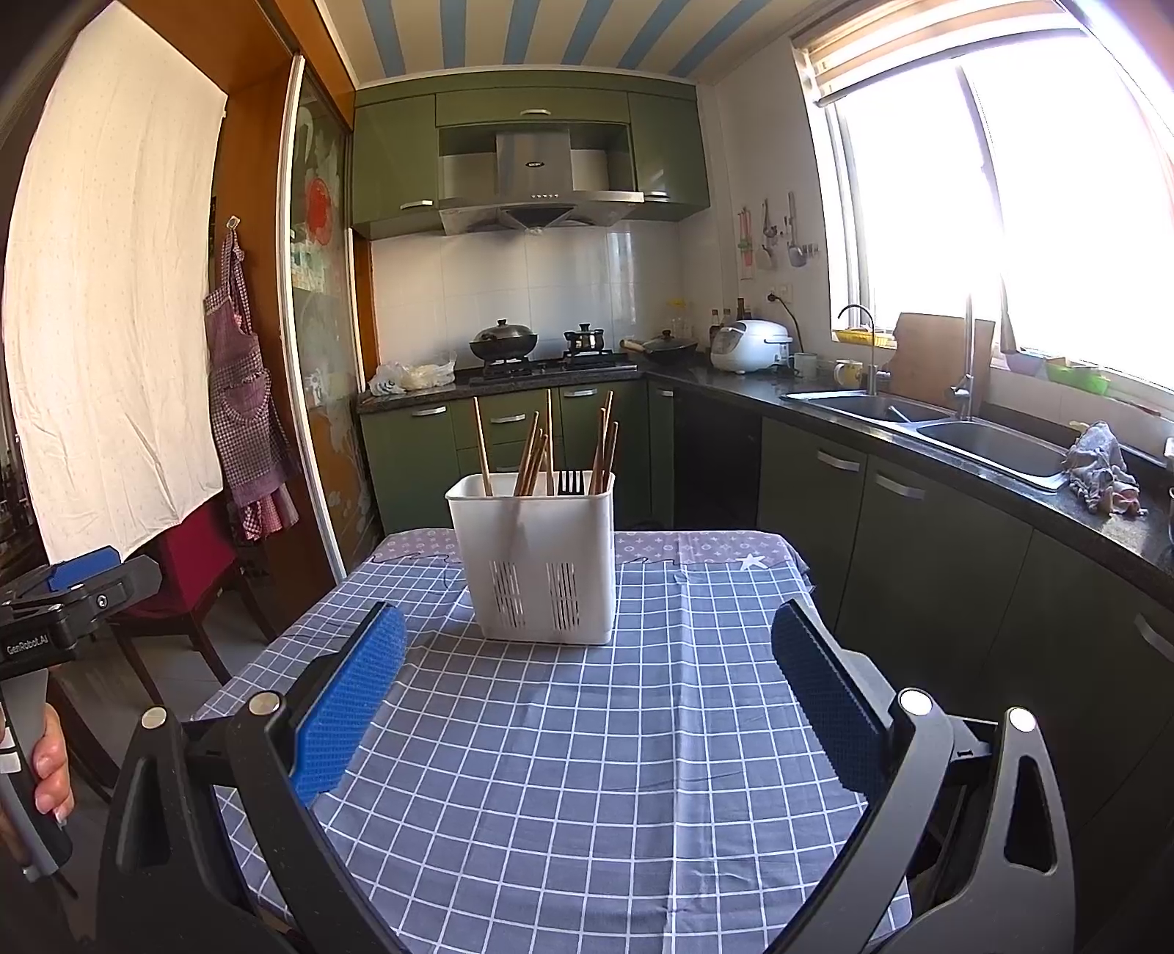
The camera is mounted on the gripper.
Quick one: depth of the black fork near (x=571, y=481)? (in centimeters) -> Around 41.6 centimeters.
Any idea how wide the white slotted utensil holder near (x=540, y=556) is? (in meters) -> Around 0.138 meters, I'd say.
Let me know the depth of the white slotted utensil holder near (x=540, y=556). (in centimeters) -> Looks like 38.0 centimeters.
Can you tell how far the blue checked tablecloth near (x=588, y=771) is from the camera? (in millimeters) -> Looks like 274 millimeters.
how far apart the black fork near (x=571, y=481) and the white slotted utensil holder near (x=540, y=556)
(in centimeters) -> About 7.7 centimeters apart.
